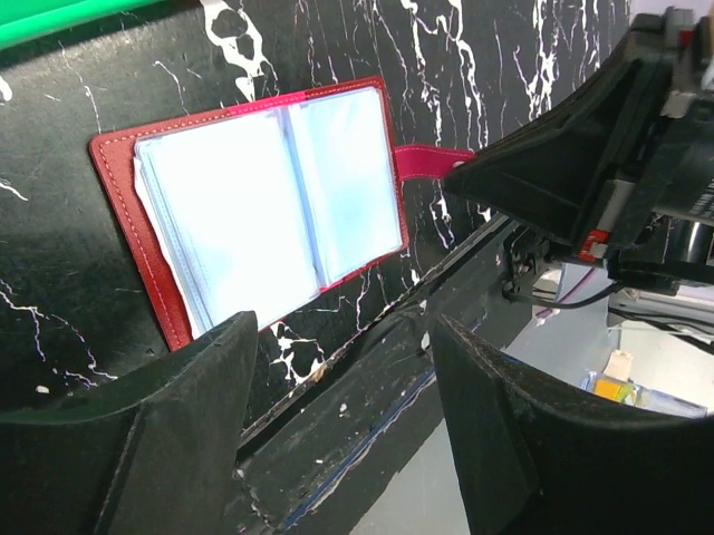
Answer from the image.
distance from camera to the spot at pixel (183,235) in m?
about 0.180 meters
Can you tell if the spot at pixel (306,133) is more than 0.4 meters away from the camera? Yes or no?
no
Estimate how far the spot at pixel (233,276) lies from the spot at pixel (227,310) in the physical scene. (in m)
about 0.016 meters
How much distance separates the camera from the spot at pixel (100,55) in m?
about 0.153 meters
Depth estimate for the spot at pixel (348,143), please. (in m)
about 0.232 meters
